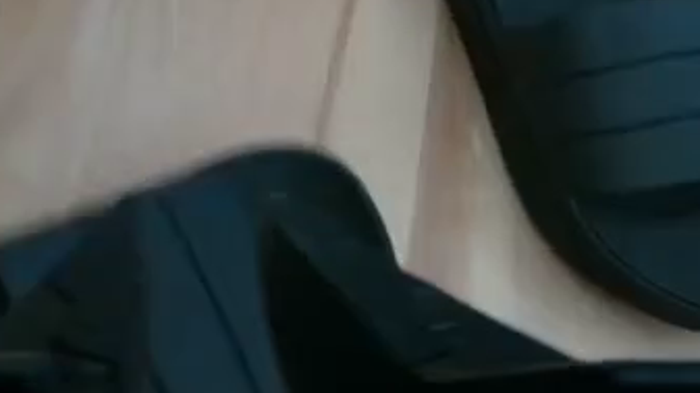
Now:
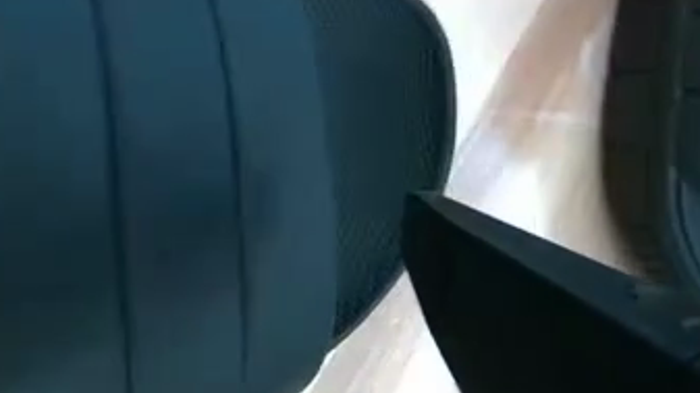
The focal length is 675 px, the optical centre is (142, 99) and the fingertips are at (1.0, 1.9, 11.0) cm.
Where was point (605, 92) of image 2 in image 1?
[504, 164]
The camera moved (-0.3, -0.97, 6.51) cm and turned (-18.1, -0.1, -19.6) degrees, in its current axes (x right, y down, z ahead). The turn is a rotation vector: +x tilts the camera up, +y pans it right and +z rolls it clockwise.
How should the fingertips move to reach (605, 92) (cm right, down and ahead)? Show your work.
Match in image 1: (504, 164)
Lens distortion: small
With the camera's turn undone = (504, 164) rotated by (18.1, 0.1, 19.6) degrees = (496, 71)
Shift in x = 496 − 605 = -109 px
Pixels from centre = 496 − 142 = 354 px
Depth = (focal length × move right − pixels from centre × move ahead) / shift = (675 × (-0.3) − 354 × 6.51) / (-109) = (-202.5 − 2304.54) / (-109) = -2507.04 / (-109) = 23.0 cm
Right of the camera ≈ 16.0 cm
Down from the camera ≈ -0.2 cm
Offset = (right, down, depth) − fingertips = (16.0, -0.2, 23.0) − (1.0, 1.9, 11.0) = (15.0, -2.1, 12.0) cm
Between the fingers? no
